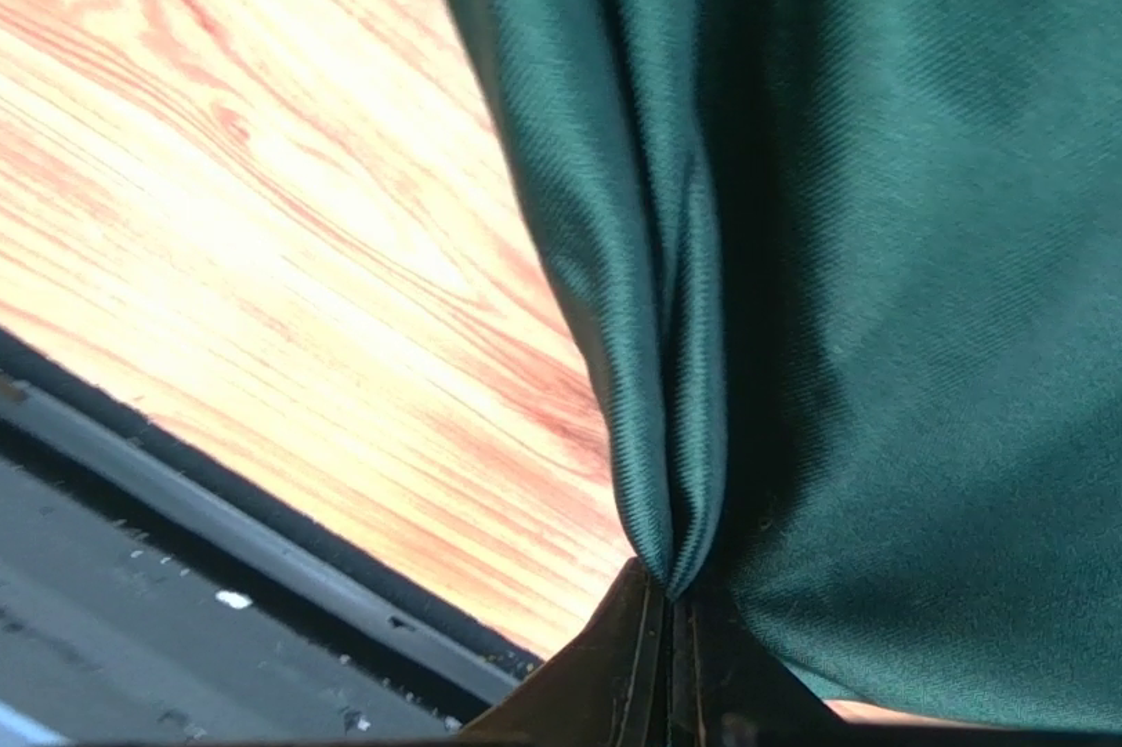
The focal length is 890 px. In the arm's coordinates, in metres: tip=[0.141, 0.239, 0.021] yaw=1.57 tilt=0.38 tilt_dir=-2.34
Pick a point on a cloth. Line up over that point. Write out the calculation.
Cloth: at (1056, 263)
Where the gripper would land: (678, 540)
Gap right in the image: about 0.050 m
Gap up in the image: about 0.057 m
Image right, in the arm's axes = (cos(yaw), sin(yaw)) = (cos(1.57), sin(1.57)) = (0.001, 1.000)
Image up, in the arm's axes = (-sin(yaw), cos(yaw)) = (-1.000, 0.001)
Move = gap right * image right + gap up * image up = 0.050 * (0.001, 1.000) + 0.057 * (-1.000, 0.001) = (-0.057, 0.050) m
Goal = tip + move = (0.141, 0.239) + (-0.057, 0.050) = (0.084, 0.289) m
Length of the move = sqrt((-0.057)^2 + 0.050^2) = 0.076 m
Already lined up (within 0.02 m)? 0.076 >= 0.02, so no
